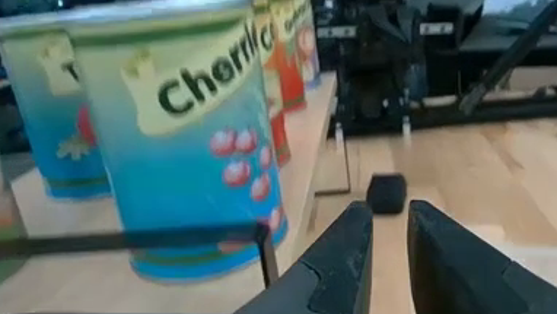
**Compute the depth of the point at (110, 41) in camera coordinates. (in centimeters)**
15 centimeters

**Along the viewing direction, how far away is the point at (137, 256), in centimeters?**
19 centimeters

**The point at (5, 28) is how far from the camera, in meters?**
0.25 meters

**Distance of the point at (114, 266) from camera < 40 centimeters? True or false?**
true

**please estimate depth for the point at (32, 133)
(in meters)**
0.27 meters

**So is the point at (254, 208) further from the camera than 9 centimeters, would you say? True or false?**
true

